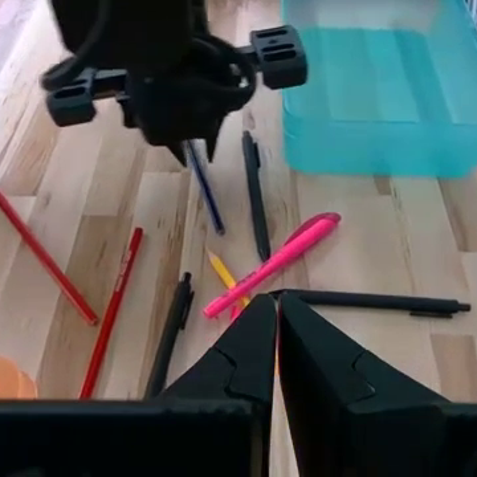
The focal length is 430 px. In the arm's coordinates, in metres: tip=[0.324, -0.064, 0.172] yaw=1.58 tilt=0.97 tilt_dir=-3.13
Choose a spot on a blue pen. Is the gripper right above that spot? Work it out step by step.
Blue pen: pixel (207, 190)
Where the gripper would land: (261, 450)
Error right in the picture ≈ -0.042 m
Error up in the picture ≈ 0.203 m
Picture right, in the arm's axes = (cos(yaw), sin(yaw)) = (cos(1.58), sin(1.58)) = (-0.009, 1.000)
Picture up, in the arm's axes = (-sin(yaw), cos(yaw)) = (-1.000, -0.009)
Move = error right × picture right + error up × picture up = -0.042 × (-0.009, 1.000) + 0.203 × (-1.000, -0.009) = (-0.203, -0.044) m
New position = tip + move = (0.324, -0.064) + (-0.203, -0.044) = (0.121, -0.108) m
Length of the move = √((-0.203)² + (-0.044)²) = 0.208 m
Lined up (within 0.02 m)? 0.208 ≥ 0.02, so no
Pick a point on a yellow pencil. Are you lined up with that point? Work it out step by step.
Yellow pencil: pixel (221, 273)
Where the gripper would land: (261, 450)
Error right in the picture ≈ -0.028 m
Error up in the picture ≈ 0.121 m
Picture right, in the arm's axes = (cos(yaw), sin(yaw)) = (cos(1.58), sin(1.58)) = (-0.009, 1.000)
Picture up, in the arm's axes = (-sin(yaw), cos(yaw)) = (-1.000, -0.009)
Move = error right × picture right + error up × picture up = -0.028 × (-0.009, 1.000) + 0.121 × (-1.000, -0.009) = (-0.121, -0.029) m
New position = tip + move = (0.324, -0.064) + (-0.121, -0.029) = (0.203, -0.093) m
Length of the move = √((-0.121)² + (-0.029)²) = 0.124 m
Lined up (within 0.02 m)? 0.124 ≥ 0.02, so no
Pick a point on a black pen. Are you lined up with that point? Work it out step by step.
Black pen: pixel (379, 304)
Where the gripper would land: (261, 450)
Error right in the picture ≈ 0.087 m
Error up in the picture ≈ 0.095 m
Picture right, in the arm's axes = (cos(yaw), sin(yaw)) = (cos(1.58), sin(1.58)) = (-0.009, 1.000)
Picture up, in the arm's axes = (-sin(yaw), cos(yaw)) = (-1.000, -0.009)
Move = error right × picture right + error up × picture up = 0.087 × (-0.009, 1.000) + 0.095 × (-1.000, -0.009) = (-0.096, 0.086) m
New position = tip + move = (0.324, -0.064) + (-0.096, 0.086) = (0.228, 0.022) m
Length of the move = √((-0.096)² + 0.086²) = 0.129 m
Lined up (within 0.02 m)? 0.129 ≥ 0.02, so no
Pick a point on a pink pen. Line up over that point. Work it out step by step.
Pink pen: pixel (272, 265)
Where the gripper would land: (261, 450)
Error right in the picture ≈ 0.010 m
Error up in the picture ≈ 0.124 m
Picture right, in the arm's axes = (cos(yaw), sin(yaw)) = (cos(1.58), sin(1.58)) = (-0.009, 1.000)
Picture up, in the arm's axes = (-sin(yaw), cos(yaw)) = (-1.000, -0.009)
Move = error right × picture right + error up × picture up = 0.010 × (-0.009, 1.000) + 0.124 × (-1.000, -0.009) = (-0.124, 0.009) m
New position = tip + move = (0.324, -0.064) + (-0.124, 0.009) = (0.200, -0.055) m
Length of the move = √((-0.124)² + 0.009²) = 0.124 m
Lined up to begin with (within 0.02 m)? 0.124 ≥ 0.02, so no
